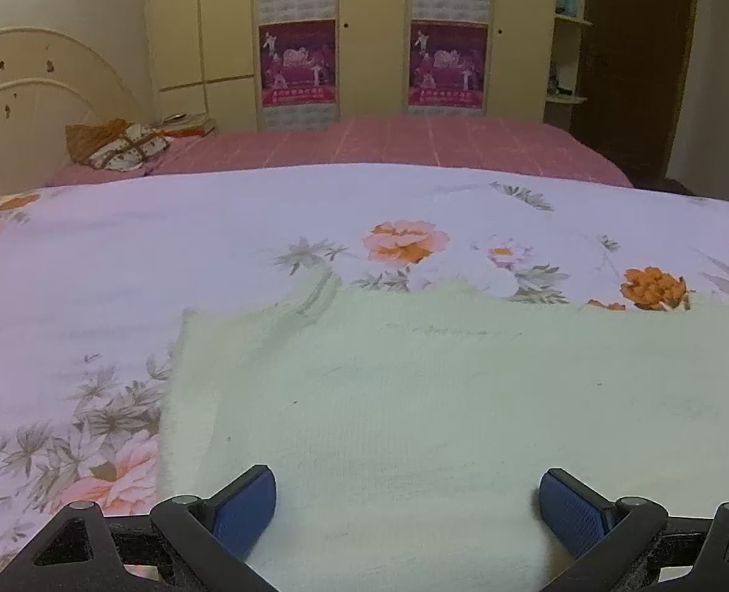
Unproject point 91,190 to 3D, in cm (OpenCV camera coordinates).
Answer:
(-27.8, -11.6, 41.3)

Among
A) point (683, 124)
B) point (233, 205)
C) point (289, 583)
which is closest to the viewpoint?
point (289, 583)

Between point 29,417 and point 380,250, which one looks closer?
point 29,417

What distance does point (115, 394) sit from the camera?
194 millimetres

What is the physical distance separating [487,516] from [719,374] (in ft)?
0.490

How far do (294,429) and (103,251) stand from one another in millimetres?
239

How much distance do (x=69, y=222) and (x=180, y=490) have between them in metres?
0.326

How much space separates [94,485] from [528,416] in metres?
0.175

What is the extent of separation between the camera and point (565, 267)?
27.9 cm

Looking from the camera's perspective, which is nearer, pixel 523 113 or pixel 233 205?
pixel 233 205

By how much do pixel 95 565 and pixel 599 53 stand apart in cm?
321.5

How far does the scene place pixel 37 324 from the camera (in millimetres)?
241

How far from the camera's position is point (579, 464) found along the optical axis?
0.474ft

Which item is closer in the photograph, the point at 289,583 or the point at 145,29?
the point at 289,583

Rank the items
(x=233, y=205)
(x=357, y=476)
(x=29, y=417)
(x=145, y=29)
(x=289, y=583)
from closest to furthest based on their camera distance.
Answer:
(x=289, y=583) → (x=357, y=476) → (x=29, y=417) → (x=233, y=205) → (x=145, y=29)

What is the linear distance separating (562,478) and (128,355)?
205 mm

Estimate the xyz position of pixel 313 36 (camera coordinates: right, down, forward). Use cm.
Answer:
(-27.7, -131.1, 209.3)

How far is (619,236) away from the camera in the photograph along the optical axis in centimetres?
31.9

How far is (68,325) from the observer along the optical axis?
240 millimetres

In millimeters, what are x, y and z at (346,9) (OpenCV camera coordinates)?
(-120, -1434, 2015)

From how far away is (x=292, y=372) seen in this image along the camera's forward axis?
0.191 m

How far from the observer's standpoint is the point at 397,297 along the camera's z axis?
240 mm

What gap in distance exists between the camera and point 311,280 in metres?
0.263
